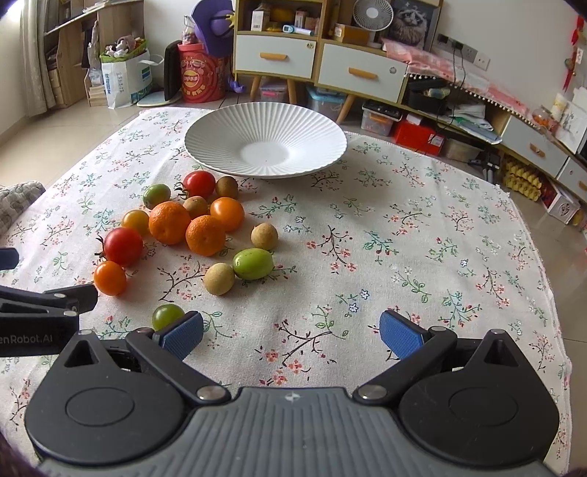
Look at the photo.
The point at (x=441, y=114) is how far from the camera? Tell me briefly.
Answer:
Depth: 0.975 m.
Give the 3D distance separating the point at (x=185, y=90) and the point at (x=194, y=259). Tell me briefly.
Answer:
Around 1.371 m.
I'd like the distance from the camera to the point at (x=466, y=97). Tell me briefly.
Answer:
Roughly 0.909 m from the viewpoint.
